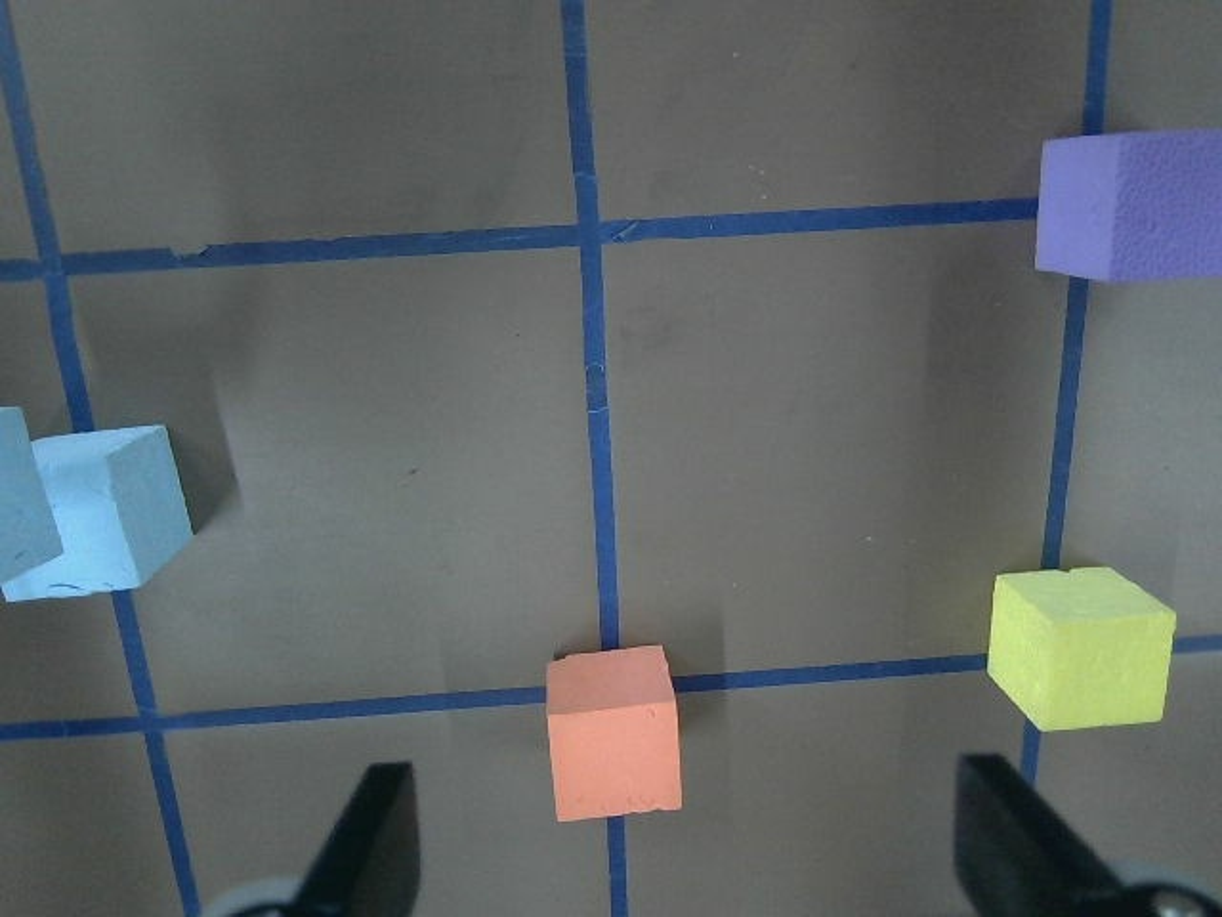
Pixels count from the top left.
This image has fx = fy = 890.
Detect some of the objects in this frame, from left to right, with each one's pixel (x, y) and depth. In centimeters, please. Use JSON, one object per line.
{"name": "light blue cube", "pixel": [29, 537], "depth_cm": 36.2}
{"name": "light blue cube", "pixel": [117, 501], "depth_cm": 37.5}
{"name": "orange cube", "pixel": [611, 715], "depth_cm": 41.8}
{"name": "yellow cube", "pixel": [1083, 646], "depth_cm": 42.2}
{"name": "purple block", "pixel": [1137, 205], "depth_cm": 36.2}

